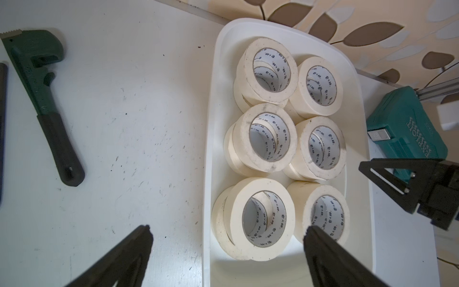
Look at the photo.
Suppose the cream masking-tape roll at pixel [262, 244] were carried across to the other side of the gripper. Would the gripper then be to the left of it, as the camera sees it?
Answer: no
From the wrist camera's view, which side of the cream masking-tape roll faces toward the gripper: left or right?
Answer: left
